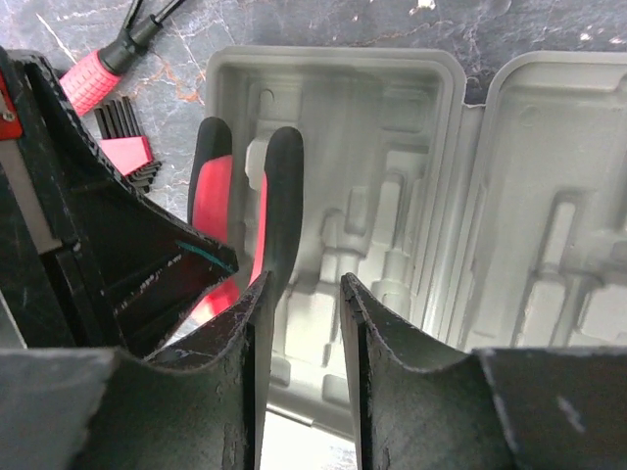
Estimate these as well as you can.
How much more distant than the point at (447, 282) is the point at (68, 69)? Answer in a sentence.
The point at (68, 69) is farther from the camera than the point at (447, 282) by 65 millimeters.
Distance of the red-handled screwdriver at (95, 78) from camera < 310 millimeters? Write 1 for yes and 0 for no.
1
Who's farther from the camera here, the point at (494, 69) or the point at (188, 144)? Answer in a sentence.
From the camera's viewpoint, the farther of the point at (494, 69) and the point at (188, 144) is the point at (188, 144).
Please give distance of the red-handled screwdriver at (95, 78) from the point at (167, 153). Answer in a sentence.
A straight line from the red-handled screwdriver at (95, 78) to the point at (167, 153) would be 58 millimeters long.
